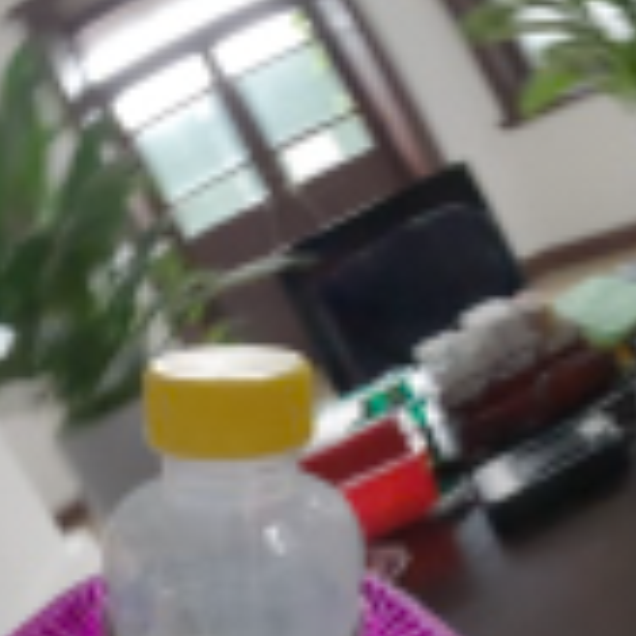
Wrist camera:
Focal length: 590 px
> Is it point (71,91) or point (50,558) that's closer to the camera?
Point (50,558).
> How far is point (625,585) from me, looking through this camera?
0.26 m.
> Is point (186,16) nearer to the camera than point (16,564), or the other way round?
Point (16,564).
> How far does the camera sit from point (314,30)?
3.40 m.
> Tell me the distance from the viewpoint to point (267,10).
3.41 m.
> If I drew a straight line from point (314,30) to point (16,564), how long would it be?
3.33 m.
> What's the 3D distance point (186,16) to point (71,91)?
0.89 m.
